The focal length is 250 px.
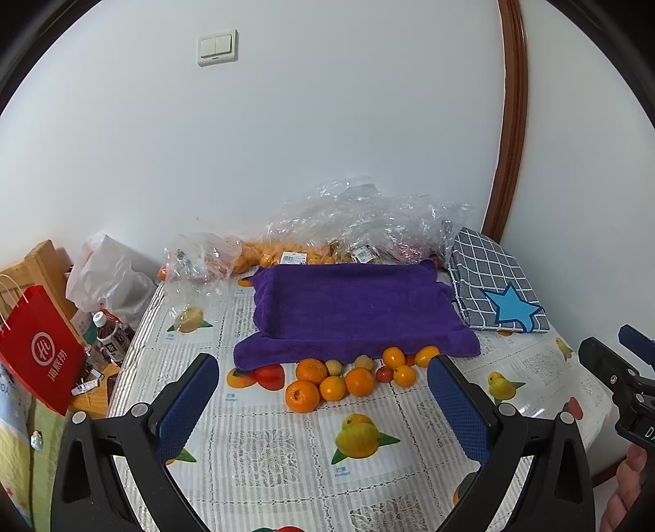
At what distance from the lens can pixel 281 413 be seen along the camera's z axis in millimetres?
285

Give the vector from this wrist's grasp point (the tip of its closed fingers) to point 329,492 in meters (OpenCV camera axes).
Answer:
(0.007, 0.191, 0.070)

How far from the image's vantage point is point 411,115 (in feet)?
1.620

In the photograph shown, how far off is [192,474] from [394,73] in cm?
82.2

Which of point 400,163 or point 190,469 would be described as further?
point 400,163

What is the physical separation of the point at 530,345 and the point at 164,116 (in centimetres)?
93.4

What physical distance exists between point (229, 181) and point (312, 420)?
521mm

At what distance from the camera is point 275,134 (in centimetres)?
48.4

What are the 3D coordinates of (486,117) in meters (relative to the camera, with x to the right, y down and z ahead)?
(0.472, -0.482, 0.496)

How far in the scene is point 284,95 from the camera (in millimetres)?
433

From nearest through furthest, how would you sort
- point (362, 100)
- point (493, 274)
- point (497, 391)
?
point (497, 391) → point (362, 100) → point (493, 274)

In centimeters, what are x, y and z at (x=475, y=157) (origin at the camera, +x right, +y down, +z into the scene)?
(44.5, -37.0, 57.2)

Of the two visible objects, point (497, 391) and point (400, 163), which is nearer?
point (497, 391)

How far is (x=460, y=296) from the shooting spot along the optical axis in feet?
1.529

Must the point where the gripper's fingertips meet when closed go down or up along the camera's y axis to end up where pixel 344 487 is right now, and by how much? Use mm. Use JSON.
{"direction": "down", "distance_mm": 188}

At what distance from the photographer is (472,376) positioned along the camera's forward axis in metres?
0.326

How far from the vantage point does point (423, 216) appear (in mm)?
510

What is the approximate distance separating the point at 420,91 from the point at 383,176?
0.855ft

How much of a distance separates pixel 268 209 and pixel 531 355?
0.668 m

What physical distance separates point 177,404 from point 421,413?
311mm

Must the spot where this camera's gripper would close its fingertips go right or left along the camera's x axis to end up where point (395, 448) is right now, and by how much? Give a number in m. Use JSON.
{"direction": "right", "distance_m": 0.086}

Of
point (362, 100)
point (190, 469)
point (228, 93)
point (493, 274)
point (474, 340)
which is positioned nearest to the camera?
point (190, 469)

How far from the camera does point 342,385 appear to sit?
0.979 feet

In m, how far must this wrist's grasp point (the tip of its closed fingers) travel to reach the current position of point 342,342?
0.219

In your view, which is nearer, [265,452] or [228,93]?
[265,452]

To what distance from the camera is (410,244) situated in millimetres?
560

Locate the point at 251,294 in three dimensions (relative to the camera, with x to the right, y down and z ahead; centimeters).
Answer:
(-14.4, 2.2, 48.3)
